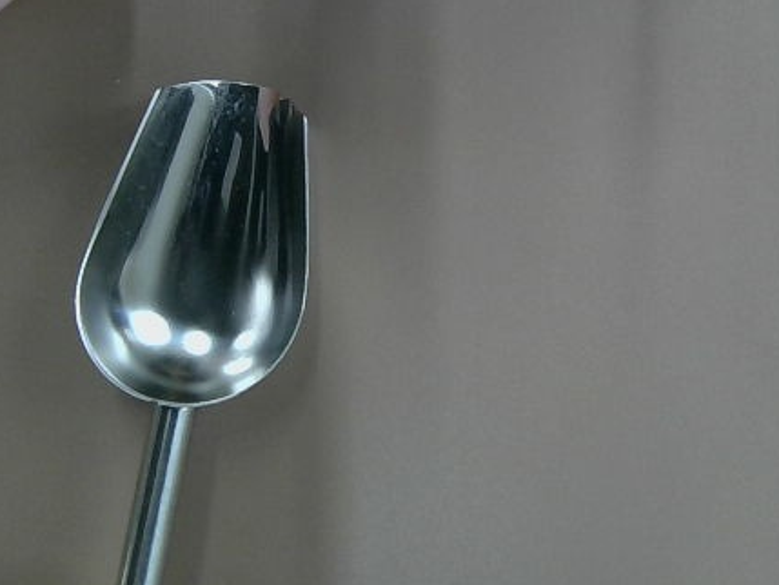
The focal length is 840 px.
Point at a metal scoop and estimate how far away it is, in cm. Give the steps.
Position in the image: (200, 260)
Edge pixels: (74, 309), (254, 382)
Size in the image = sqrt((254 - 74)**2 + (382 - 309)**2) = 194 px
Real size ~ 8.3 cm
Depth = focal length * real size / size in the image = 840 * 8.3 / 194 = 35.9 cm
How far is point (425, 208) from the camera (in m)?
0.399
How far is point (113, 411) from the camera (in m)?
0.402
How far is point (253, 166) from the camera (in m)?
0.383
